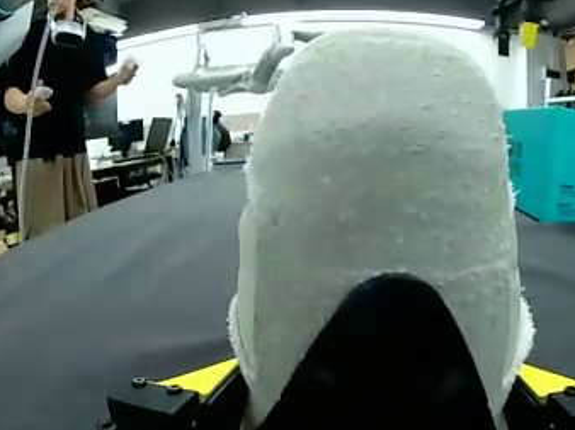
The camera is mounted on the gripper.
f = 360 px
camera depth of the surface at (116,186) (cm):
181
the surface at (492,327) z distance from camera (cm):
7
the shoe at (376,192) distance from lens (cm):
7
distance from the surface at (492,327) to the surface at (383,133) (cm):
5
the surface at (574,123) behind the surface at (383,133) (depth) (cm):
23
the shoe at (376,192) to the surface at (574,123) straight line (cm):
38
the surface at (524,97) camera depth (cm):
394
